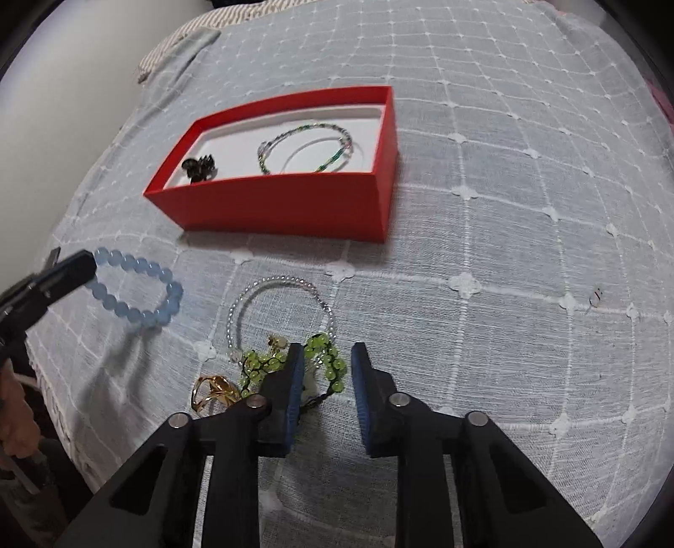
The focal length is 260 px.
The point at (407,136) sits 187 mm from the camera.
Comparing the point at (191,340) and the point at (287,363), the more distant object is the point at (191,340).
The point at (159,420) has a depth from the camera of 134 mm.
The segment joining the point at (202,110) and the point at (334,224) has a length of 421 mm.
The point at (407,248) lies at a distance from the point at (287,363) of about 95 mm.
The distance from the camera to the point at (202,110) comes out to 351 mm.
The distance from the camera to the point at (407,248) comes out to 147 mm.
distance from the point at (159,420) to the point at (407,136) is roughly 294 mm
